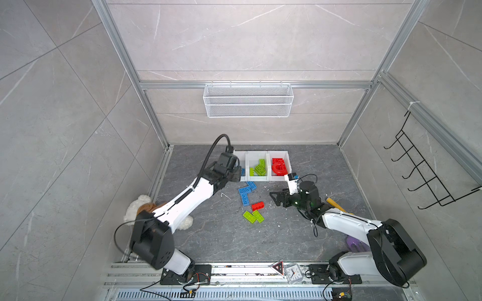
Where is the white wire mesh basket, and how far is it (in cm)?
(276, 102), 89.9 cm
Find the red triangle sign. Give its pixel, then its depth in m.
(280, 265), 0.769 m
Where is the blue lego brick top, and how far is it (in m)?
(253, 185), 1.006 m
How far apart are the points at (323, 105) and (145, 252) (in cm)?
106.5
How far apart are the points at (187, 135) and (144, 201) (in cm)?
49.5
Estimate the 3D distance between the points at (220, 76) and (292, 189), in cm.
64.9
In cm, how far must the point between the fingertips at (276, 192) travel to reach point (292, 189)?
10.9
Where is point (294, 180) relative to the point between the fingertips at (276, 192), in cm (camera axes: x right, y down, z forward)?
6.4, -6.7, -9.7
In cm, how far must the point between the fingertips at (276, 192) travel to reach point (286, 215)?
13.8
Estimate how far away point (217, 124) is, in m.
1.146
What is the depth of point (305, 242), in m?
0.838
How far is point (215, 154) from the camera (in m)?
1.180
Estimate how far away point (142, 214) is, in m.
0.448
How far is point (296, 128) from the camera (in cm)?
117.7
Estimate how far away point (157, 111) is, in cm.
108.2
